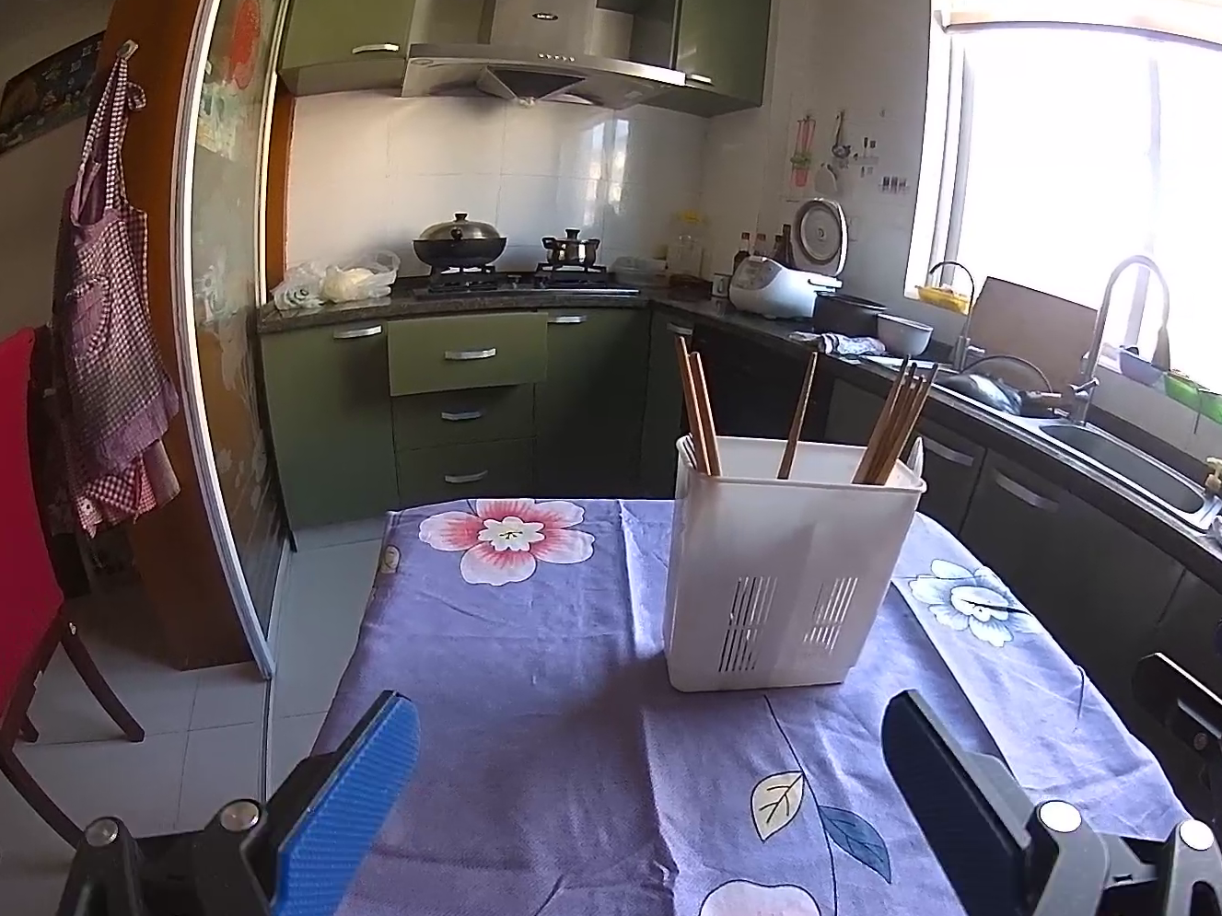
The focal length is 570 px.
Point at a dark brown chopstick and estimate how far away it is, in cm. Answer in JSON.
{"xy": [794, 434], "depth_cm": 33.9}
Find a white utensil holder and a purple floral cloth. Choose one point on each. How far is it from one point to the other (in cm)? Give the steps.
White utensil holder: at (779, 567), depth ~ 31.7 cm
Purple floral cloth: at (625, 899), depth ~ 23.7 cm
Difference in the image plane ~ 18.1 cm
Depth difference = 31.7 - 23.7 = 8.0 cm
Distance = sqrt(difference in the image plane**2 + depth difference**2) = sqrt(18.1**2 + 8.0**2) = 19.8 cm
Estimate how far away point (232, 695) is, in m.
1.11
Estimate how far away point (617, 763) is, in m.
0.31
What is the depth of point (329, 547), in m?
1.74
